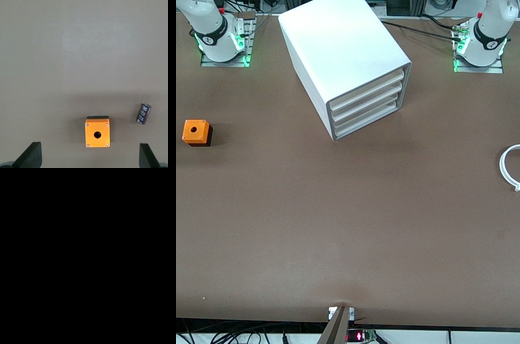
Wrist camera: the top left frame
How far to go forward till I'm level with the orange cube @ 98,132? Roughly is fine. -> ~33 centimeters
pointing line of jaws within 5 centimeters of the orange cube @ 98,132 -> No
